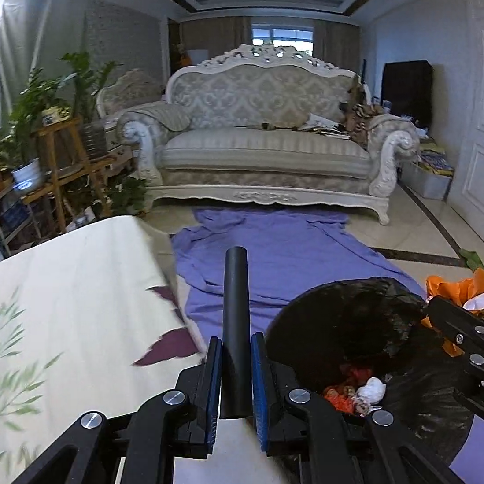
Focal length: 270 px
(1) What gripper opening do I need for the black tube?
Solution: 1.3 cm
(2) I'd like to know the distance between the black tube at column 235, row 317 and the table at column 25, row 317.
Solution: 23.3 cm
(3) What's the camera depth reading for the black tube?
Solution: 13.1 cm
